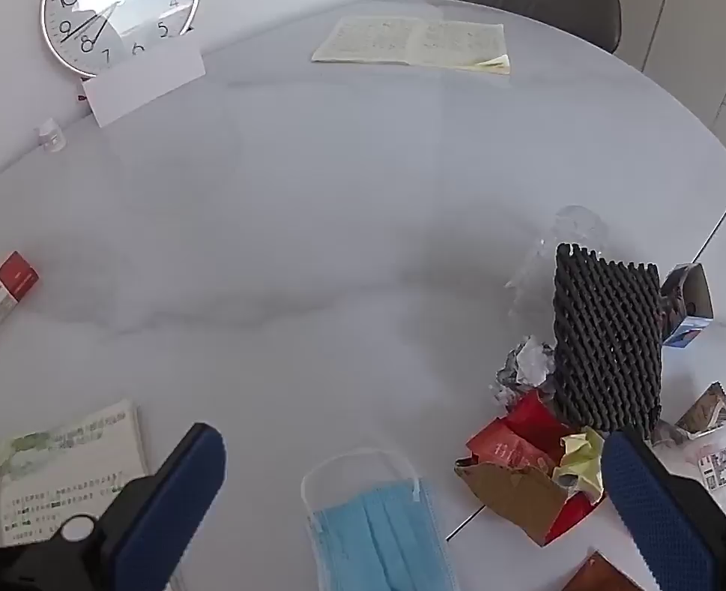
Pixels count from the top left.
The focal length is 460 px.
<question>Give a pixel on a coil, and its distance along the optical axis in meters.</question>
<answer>I can't see the coil here.</answer>
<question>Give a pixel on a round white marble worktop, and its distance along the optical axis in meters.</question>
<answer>(285,210), 0.45m</answer>
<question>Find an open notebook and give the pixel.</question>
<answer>(411,41)</answer>
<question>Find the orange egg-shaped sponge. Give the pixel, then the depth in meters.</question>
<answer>I don't see any orange egg-shaped sponge in this image.</answer>
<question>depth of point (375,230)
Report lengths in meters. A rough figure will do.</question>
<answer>It's roughly 0.43m from the lens.</answer>
